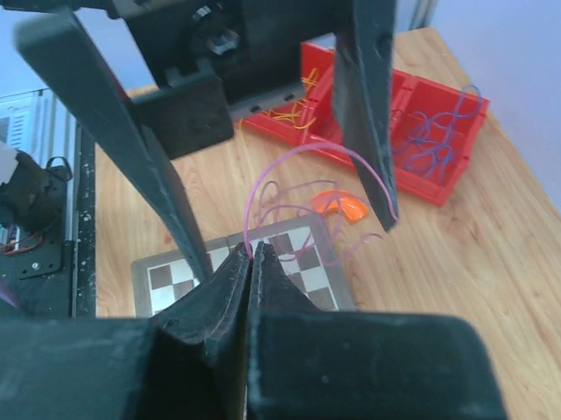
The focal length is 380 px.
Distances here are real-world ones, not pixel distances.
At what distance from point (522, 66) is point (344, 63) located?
56.5 cm

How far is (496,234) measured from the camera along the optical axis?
1.862 ft

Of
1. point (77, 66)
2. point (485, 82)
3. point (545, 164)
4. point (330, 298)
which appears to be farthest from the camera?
point (485, 82)

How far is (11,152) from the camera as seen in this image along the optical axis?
0.476 m

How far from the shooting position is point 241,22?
6.28 inches

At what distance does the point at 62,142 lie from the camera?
0.674 meters

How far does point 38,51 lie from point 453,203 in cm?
59.2

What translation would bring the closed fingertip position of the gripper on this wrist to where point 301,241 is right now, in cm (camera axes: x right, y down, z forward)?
(4.1, 2.8, 39.7)

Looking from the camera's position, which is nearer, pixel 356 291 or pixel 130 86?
pixel 356 291

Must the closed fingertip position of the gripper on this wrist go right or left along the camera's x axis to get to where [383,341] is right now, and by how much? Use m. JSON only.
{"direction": "right", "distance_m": 0.021}

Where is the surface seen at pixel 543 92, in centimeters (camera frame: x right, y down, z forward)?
(38.4, -17.2, 55.9)

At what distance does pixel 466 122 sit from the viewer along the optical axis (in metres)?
0.611

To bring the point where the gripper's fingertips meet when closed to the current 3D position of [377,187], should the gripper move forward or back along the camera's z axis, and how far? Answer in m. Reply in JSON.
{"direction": "forward", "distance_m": 0.028}

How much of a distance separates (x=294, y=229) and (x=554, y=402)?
1.253 ft

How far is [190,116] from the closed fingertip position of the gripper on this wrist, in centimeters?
7.4

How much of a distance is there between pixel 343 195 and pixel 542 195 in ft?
1.013

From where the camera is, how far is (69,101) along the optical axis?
0.128 m

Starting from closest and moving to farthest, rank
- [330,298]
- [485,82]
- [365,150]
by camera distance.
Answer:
[365,150] → [330,298] → [485,82]

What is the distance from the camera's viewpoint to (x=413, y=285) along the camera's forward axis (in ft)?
1.759

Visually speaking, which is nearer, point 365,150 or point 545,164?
point 365,150

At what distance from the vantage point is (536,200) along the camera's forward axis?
591 mm

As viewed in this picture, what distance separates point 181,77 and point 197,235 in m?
0.071

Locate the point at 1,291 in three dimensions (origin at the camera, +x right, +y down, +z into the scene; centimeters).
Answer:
(-41.2, 12.1, 53.4)

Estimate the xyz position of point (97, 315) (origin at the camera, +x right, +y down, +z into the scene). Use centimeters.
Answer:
(-26.3, 15.2, 52.9)

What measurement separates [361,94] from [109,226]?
543 mm

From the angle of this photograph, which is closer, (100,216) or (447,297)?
(447,297)

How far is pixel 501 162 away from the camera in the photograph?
0.625 meters
